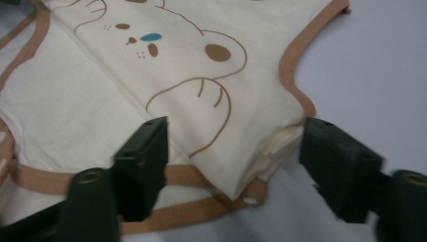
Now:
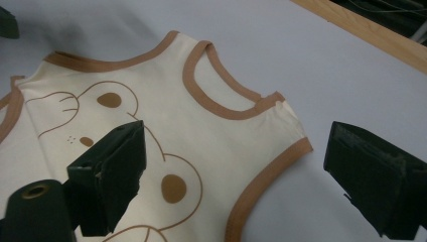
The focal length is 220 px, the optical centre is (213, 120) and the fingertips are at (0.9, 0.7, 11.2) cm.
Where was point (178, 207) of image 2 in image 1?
[227, 64]
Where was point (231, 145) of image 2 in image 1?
[265, 18]
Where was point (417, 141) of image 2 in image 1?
out of view
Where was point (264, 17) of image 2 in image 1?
out of view
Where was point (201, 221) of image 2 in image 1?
[252, 73]
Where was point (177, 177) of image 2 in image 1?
[219, 46]
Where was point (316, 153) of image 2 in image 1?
[354, 14]
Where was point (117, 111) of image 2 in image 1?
[145, 5]
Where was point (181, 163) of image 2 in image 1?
[220, 36]
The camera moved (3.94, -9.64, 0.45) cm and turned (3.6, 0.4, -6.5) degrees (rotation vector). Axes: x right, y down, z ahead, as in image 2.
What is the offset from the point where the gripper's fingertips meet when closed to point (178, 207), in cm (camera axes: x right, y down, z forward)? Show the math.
In image 1: (227, 64)
Lens distortion: small
Corrected for the turn = (227, 64) rotated by (-3.6, -0.4, 6.5) degrees = (231, 80)
Parallax in y = 80 - 207 = -127 px
Pixels from centre = 80 - 120 = -40 px
Depth = (focal length · move down - pixels from centre · move ahead) / parallax = (220 · (-9.64) - (-40) · 0.45) / (-127) = (-2120.8 - (-18)) / (-127) = -2102.8 / (-127) = 16.6 cm
Right of the camera = (x - centre x) · depth / focal length = (178 - 213) · 16.6 / 220 = -2.6 cm
Down from the camera = (y - centre y) · depth / focal length = (207 - 120) · 16.6 / 220 = 6.6 cm
From the fingertips = (right, down, depth) - fingertips = (-2.6, 6.6, 16.6) - (0.9, 0.7, 11.2) = (-3.5, 5.9, 5.4) cm
Is that point where the fingertips would close? no
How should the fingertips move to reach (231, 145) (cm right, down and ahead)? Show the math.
In image 1: (265, 18)
Lens distortion: small
Corrected for the turn = (265, 18) rotated by (-3.6, -0.4, 6.5) degrees = (272, 41)
Parallax in y = 41 - 145 = -104 px
Pixels from centre = 41 - 120 = -79 px
Depth = (focal length · move down - pixels from centre · move ahead) / parallax = (220 · (-9.64) - (-79) · 0.45) / (-104) = (-2120.8 - (-35.55)) / (-104) = -2085.25 / (-104) = 20.1 cm
Right of the camera = (x - centre x) · depth / focal length = (231 - 213) · 20.1 / 220 = 1.6 cm
Down from the camera = (y - centre y) · depth / focal length = (145 - 120) · 20.1 / 220 = 2.3 cm
From the fingertips = (right, down, depth) - fingertips = (1.6, 2.3, 20.1) - (0.9, 0.7, 11.2) = (0.7, 1.6, 8.9) cm
Is that point where the fingertips would close? no
